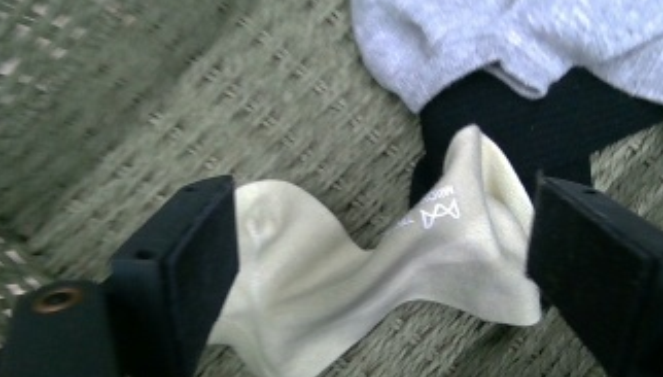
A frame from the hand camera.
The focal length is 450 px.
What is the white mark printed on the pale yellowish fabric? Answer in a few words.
A logo with lettering
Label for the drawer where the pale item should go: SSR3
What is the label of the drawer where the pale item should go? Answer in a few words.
SSR3
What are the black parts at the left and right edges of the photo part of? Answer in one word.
Gripper
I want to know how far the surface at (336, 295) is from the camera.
5.7 inches
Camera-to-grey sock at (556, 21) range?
6.4 inches
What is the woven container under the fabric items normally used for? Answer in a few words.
Holding or storing things
